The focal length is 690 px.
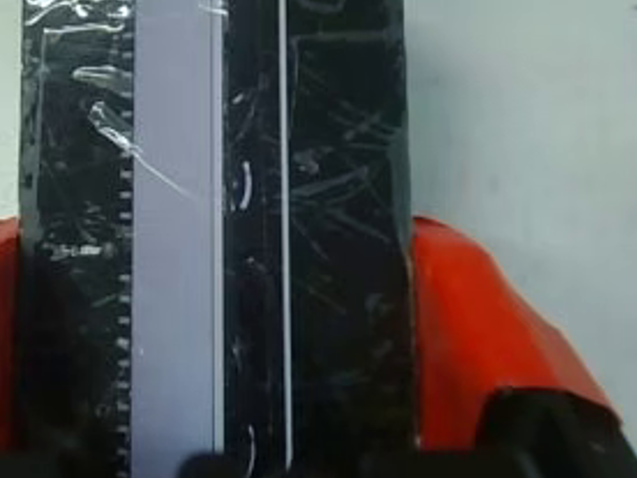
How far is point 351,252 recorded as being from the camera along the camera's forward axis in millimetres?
107

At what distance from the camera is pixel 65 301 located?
104 mm

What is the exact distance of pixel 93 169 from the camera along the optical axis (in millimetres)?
108

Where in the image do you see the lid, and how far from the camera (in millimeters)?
(215, 137), 109 millimeters

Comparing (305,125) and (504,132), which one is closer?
(305,125)

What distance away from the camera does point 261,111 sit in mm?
110

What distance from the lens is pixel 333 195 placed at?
10.8 cm

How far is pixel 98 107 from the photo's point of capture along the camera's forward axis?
4.35 inches

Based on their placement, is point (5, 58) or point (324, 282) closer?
point (324, 282)

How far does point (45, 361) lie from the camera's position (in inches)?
4.00

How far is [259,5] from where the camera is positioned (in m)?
0.113

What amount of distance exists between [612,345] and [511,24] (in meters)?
0.067

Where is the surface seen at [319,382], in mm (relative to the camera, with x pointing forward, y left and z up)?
(102, 0, -21)

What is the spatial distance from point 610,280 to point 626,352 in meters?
0.013

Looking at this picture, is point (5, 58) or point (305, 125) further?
point (5, 58)

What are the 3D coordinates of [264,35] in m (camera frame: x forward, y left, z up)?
(0.112, 0.009, 0.032)

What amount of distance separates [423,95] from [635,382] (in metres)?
0.065

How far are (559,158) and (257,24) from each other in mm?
65
